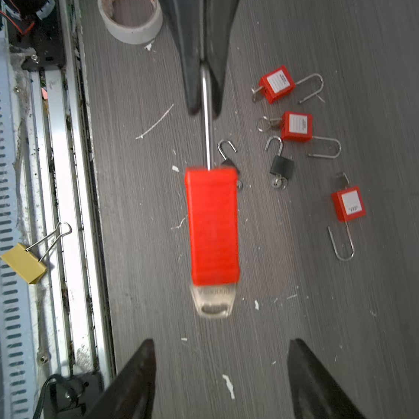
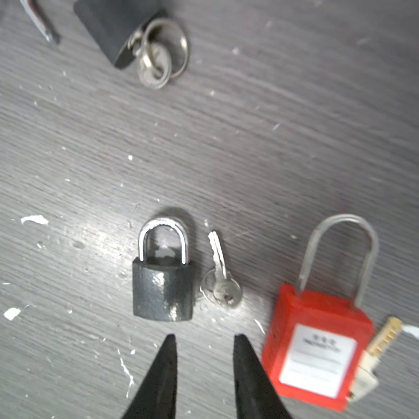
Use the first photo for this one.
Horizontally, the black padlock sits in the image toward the right.
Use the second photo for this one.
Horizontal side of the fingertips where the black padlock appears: left
